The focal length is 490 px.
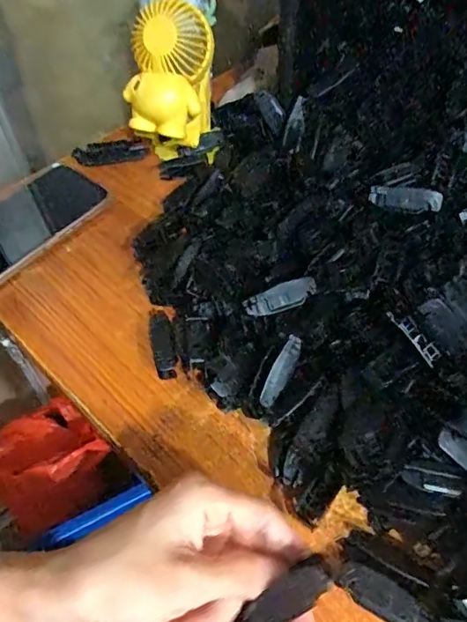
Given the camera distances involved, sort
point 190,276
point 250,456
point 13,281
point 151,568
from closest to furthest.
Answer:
point 151,568 → point 250,456 → point 190,276 → point 13,281

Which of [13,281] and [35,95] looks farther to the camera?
[35,95]

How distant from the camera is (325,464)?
29.1 cm

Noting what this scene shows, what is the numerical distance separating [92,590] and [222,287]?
0.697ft

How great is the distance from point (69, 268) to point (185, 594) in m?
0.30

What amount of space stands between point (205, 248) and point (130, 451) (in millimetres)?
159

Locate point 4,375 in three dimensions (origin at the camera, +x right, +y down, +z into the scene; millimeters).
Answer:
(-515, 146, 1103)

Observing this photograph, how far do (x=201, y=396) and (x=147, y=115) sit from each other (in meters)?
0.25

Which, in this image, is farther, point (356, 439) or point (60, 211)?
point (60, 211)

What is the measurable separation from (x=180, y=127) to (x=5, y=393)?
2.895ft

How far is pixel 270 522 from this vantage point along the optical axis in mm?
242

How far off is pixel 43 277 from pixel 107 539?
0.867ft

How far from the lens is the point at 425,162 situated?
39.1 cm

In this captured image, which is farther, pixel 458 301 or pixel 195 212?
pixel 195 212

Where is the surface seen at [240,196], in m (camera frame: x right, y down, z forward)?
(0.006, -0.094, 0.400)

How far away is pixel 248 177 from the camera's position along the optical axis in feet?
1.34

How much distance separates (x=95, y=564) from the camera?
0.21 metres

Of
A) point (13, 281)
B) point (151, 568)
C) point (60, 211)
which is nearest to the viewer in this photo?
point (151, 568)

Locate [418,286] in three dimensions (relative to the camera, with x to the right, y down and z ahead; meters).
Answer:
(0.121, -0.016, 0.320)

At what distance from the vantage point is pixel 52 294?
0.41 meters

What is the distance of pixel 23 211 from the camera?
1.568ft

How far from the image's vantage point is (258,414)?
0.32 metres

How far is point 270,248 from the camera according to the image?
14.07 inches
